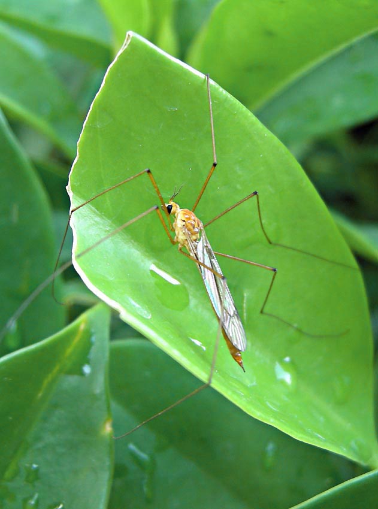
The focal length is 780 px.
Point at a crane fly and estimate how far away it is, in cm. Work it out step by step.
Location: (209, 276)
Edges: (174, 194), (243, 369)
Apparent span = sqrt((243 - 174)^2 + (369 - 194)^2) = 188 px
Physical span: about 1.7 cm
Depth = focal length * physical span / apparent span = 780 * 1.7 / 188 = 7.1 cm
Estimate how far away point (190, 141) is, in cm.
6.6
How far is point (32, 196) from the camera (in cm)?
7.2
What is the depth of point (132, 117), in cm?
6.3
